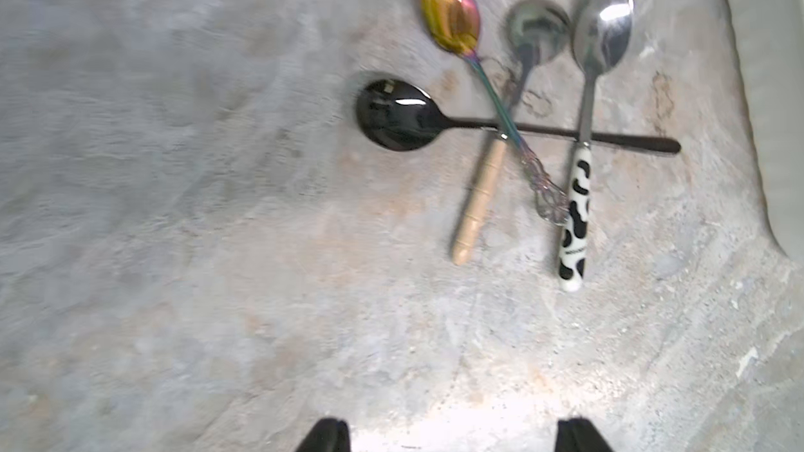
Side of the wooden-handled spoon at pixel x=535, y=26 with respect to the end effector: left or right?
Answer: Right.
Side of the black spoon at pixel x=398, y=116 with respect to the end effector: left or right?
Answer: Left.
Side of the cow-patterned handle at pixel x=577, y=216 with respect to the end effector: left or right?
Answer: Right.
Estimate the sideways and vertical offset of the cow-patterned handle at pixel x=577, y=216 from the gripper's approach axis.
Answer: 78 millimetres right; 46 millimetres down.
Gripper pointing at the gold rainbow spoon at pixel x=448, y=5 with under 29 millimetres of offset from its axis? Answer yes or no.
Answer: No.
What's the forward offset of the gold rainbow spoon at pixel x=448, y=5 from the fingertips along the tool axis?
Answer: 219 millimetres.
